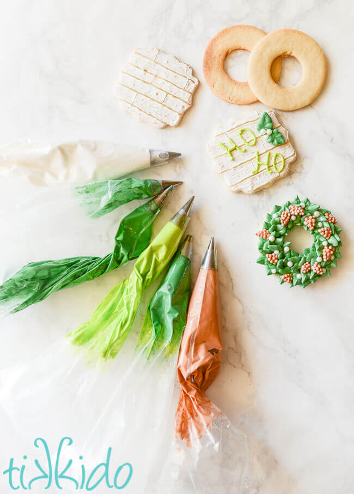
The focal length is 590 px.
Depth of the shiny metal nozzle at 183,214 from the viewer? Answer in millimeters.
605 mm
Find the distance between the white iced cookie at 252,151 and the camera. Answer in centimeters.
62 cm
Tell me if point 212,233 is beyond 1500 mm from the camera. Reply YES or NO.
NO
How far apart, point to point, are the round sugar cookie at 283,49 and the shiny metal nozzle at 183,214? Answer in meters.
0.20 m
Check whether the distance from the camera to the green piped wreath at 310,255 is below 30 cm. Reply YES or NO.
NO
